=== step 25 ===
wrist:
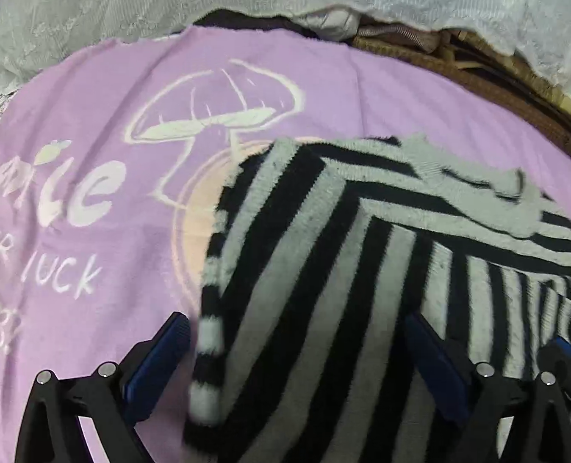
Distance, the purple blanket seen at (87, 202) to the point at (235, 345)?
149 mm
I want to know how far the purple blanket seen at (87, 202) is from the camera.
146 mm
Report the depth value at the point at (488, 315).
100 mm
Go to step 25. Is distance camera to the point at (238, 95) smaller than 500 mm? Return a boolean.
true
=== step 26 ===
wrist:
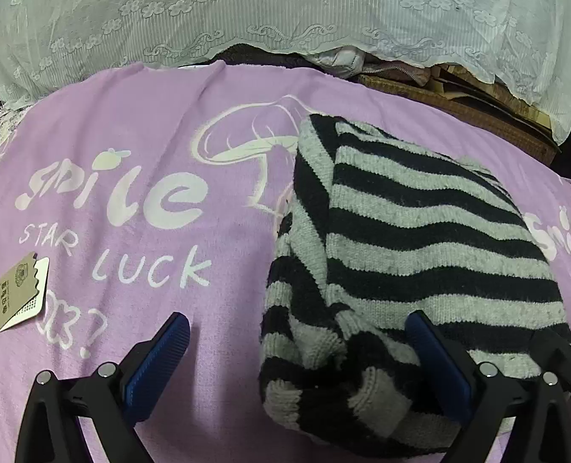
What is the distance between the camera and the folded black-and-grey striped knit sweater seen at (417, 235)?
117 mm
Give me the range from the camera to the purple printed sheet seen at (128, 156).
210 mm
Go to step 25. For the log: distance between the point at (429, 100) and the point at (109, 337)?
319 mm
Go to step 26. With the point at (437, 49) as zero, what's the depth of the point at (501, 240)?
-250 mm
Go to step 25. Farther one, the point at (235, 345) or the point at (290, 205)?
the point at (290, 205)
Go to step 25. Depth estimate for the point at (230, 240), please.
111 mm
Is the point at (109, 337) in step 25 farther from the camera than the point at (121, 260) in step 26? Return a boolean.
false
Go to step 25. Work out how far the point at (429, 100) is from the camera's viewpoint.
211 mm
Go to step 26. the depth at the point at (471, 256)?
105 mm
